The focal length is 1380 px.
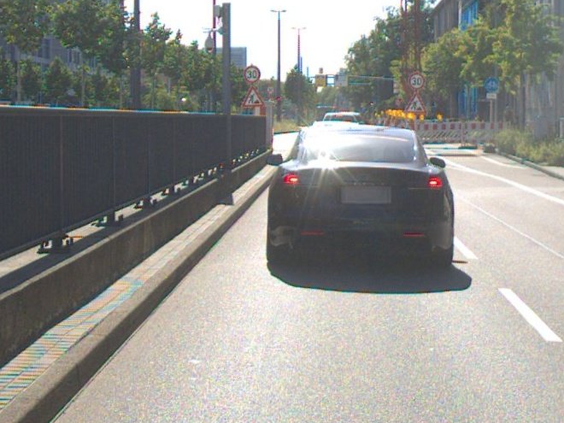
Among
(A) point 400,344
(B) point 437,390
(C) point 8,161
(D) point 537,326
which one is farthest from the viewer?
(D) point 537,326

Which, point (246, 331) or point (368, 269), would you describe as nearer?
point (246, 331)

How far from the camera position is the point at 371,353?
9187mm

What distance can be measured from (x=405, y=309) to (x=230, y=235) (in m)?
6.90

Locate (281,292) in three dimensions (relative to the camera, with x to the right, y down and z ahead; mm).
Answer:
(-1, 670, 12131)

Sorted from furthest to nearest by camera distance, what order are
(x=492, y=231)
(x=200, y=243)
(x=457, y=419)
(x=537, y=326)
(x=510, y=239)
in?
(x=492, y=231), (x=510, y=239), (x=200, y=243), (x=537, y=326), (x=457, y=419)

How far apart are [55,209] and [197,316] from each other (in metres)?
1.45

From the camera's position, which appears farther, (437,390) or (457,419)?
(437,390)

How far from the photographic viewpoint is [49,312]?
8.83 m

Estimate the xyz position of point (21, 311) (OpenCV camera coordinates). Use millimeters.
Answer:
(-1489, 543, 8081)

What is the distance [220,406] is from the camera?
24.2 feet

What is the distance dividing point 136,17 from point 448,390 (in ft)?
176

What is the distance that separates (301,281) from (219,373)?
185 inches

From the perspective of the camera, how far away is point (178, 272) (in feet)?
40.9

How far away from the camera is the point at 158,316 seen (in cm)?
1074

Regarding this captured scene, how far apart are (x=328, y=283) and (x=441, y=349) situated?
3764mm

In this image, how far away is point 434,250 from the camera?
45.2ft

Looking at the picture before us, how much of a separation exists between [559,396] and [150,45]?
208 ft

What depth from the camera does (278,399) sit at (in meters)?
7.64

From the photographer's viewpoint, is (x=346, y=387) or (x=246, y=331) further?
(x=246, y=331)

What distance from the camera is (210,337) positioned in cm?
974

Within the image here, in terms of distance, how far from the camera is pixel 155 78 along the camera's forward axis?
69990mm

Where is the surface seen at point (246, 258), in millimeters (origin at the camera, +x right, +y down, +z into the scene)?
(-376, 481, 15093)
